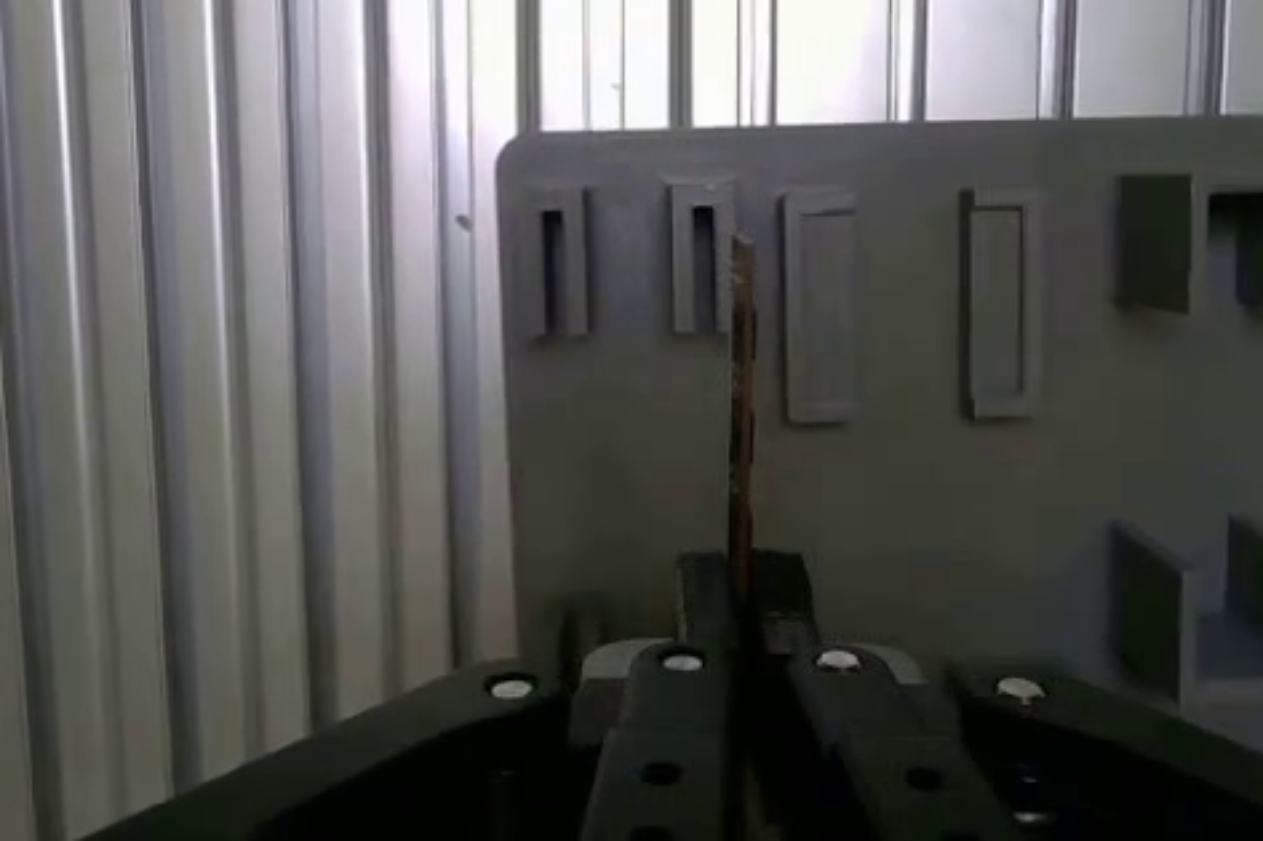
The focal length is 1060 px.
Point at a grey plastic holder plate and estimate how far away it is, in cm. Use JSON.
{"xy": [1021, 377], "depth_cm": 26.7}
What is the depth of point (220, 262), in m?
0.28
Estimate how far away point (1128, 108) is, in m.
0.28
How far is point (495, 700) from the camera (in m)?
0.11
